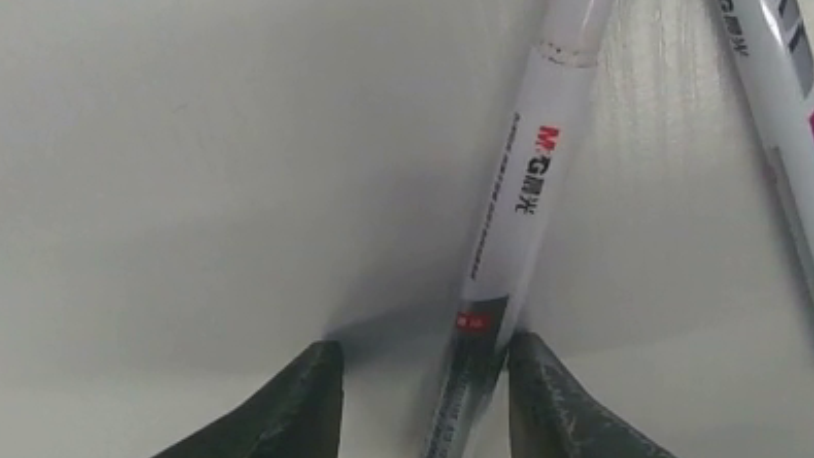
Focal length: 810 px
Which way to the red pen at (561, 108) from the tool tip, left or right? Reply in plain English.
Horizontally, the red pen at (561, 108) is offset from the gripper to the right.
